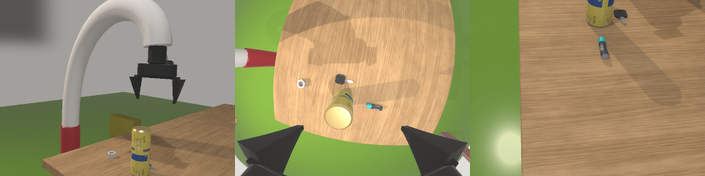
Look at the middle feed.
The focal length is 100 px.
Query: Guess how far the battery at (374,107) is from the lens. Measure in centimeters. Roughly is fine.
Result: Somewhere near 30cm.
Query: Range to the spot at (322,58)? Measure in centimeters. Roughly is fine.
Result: I'd say 28cm.
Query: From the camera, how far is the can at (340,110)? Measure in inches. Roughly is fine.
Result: Looks like 7in.
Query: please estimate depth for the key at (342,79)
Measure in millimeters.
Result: About 291mm.
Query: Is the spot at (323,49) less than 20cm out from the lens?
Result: No.
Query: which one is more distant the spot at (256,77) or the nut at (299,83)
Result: I think the spot at (256,77).
